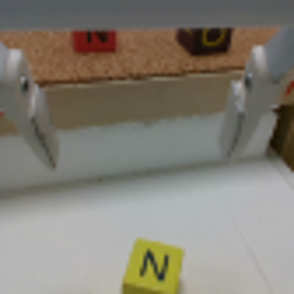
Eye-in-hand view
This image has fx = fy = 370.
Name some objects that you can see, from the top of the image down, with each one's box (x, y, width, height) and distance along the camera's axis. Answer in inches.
1. dark brown letter block: [175, 28, 56, 28], 11.9 in
2. red letter block: [74, 32, 42, 20], 11.6 in
3. yellow letter block: [122, 238, 60, 56], 9.0 in

